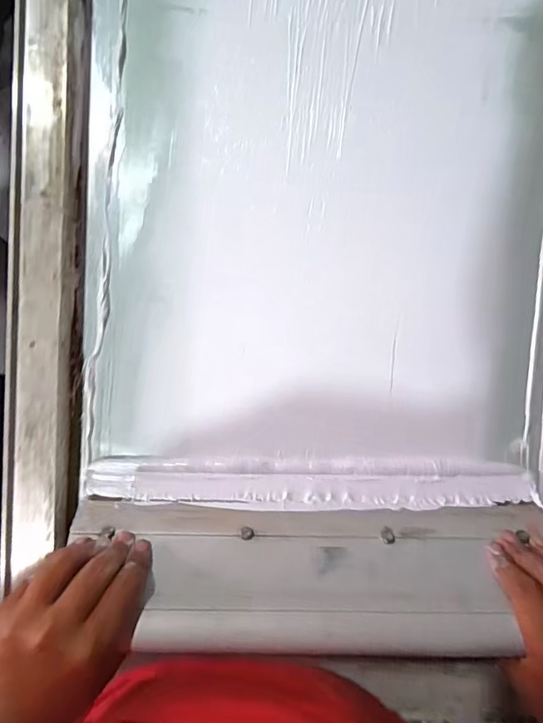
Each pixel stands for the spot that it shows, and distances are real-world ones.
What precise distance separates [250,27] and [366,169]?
14.2cm

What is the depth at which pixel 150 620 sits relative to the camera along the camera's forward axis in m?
0.306

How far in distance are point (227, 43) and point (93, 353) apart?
26.6 cm

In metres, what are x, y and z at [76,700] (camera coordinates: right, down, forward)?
(-0.112, 0.195, 0.281)

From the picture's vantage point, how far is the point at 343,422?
405 mm

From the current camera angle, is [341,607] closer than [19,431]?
Yes

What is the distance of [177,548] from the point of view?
342 mm

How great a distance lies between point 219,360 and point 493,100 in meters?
0.301

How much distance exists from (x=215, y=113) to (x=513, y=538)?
386 mm

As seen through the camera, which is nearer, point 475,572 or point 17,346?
point 475,572

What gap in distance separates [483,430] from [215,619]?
246 mm

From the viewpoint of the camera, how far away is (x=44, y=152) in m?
0.364

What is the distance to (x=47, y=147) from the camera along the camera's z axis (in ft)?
1.190

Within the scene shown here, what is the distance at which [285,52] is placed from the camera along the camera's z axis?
38.8cm

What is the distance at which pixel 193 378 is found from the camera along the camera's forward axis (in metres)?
0.401

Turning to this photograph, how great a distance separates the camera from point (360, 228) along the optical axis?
15.53 inches

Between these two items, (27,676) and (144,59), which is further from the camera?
(144,59)

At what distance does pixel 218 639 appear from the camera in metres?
0.302

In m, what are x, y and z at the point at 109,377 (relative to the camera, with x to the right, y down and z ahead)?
(-0.131, 0.013, 0.394)

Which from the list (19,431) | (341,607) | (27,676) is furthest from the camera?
(19,431)

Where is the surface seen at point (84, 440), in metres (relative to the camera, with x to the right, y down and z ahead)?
(-0.150, 0.064, 0.392)

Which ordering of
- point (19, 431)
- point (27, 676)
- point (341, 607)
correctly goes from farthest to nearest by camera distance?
point (19, 431) → point (341, 607) → point (27, 676)

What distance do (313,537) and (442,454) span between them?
124 millimetres
